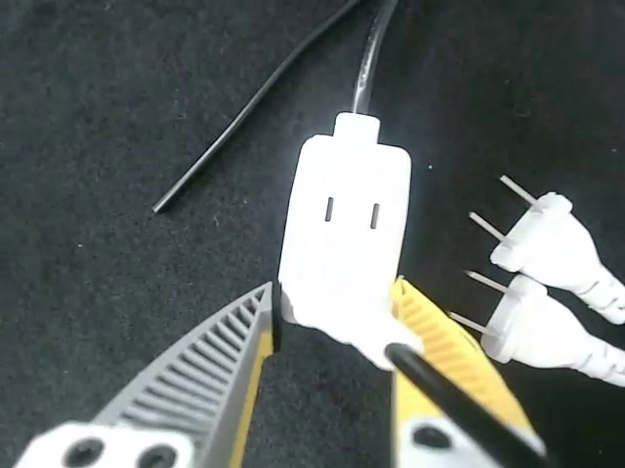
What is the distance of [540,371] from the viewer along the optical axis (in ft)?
0.423

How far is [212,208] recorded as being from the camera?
0.137 metres

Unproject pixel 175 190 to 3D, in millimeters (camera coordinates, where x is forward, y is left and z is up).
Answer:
(136, 39, 12)

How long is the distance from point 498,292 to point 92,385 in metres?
0.129

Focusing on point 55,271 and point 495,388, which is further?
point 55,271

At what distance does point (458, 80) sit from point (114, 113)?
0.104 metres

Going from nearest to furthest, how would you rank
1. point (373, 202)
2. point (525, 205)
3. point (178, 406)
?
1. point (178, 406)
2. point (373, 202)
3. point (525, 205)

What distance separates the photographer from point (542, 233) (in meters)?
0.117

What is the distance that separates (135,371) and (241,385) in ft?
0.212

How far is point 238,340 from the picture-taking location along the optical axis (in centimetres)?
10.0

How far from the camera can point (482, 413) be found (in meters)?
0.074

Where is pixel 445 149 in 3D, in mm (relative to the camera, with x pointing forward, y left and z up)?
(130, -42, 23)

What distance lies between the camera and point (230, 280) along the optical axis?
137mm

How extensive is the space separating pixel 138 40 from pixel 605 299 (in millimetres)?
153

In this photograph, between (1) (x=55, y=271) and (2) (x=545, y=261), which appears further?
(1) (x=55, y=271)

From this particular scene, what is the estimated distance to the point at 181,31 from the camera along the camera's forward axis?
0.136 m

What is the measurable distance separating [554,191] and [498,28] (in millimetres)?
49

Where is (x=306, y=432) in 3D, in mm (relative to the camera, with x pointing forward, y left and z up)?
(136, -1, -62)

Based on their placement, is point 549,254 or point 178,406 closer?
point 178,406

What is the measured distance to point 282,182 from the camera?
13.5 cm

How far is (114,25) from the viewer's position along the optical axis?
5.43 inches

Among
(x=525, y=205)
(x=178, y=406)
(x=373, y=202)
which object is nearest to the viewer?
(x=178, y=406)
